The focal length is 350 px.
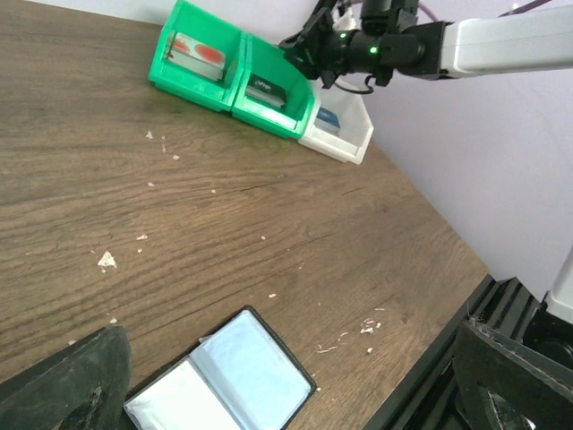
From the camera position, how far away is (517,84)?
62.3 cm

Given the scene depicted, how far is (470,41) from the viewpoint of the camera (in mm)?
381

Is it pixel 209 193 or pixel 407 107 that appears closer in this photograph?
pixel 209 193

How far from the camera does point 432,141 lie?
742 mm

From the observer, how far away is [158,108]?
48.8 centimetres

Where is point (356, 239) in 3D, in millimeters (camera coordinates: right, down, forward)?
(99, 32, 522)

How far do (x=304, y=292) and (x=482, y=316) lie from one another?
1.103ft

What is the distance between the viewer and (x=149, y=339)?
293 mm

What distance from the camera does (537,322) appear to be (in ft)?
1.268

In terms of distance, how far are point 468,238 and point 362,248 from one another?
1.142ft

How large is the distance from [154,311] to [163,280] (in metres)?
0.032

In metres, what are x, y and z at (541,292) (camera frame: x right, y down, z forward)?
(0.485, 0.143, 0.669)

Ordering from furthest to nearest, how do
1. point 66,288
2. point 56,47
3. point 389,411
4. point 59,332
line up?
point 56,47 > point 389,411 > point 66,288 > point 59,332

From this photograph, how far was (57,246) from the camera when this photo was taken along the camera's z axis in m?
0.303

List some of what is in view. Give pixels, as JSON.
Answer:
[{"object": "white tray", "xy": [340, 130]}]

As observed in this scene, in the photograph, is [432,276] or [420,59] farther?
[432,276]

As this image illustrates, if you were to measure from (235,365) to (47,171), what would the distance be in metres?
0.263

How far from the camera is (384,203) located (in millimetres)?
629
